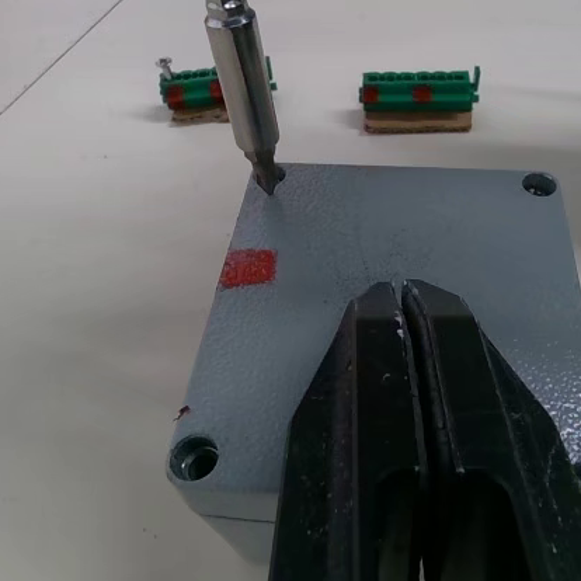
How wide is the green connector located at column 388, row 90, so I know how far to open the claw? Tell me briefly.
roughly 1.5 centimeters
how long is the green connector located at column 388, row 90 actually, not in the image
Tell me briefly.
I make the green connector located at column 388, row 90 about 4.8 centimeters.
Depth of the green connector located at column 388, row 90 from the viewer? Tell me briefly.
Maybe 22.3 centimeters.
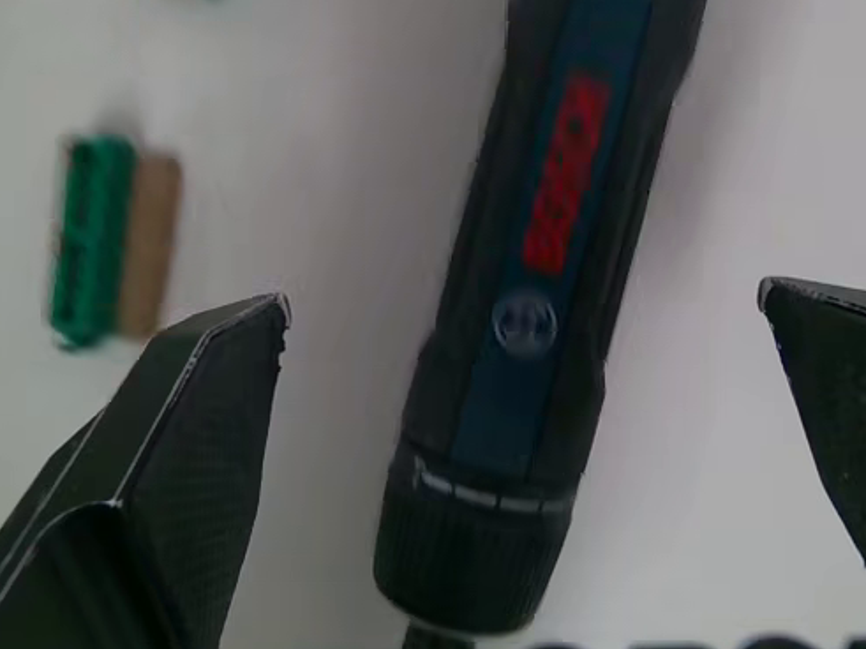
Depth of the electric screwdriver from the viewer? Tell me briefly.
Maybe 11.7 centimeters.
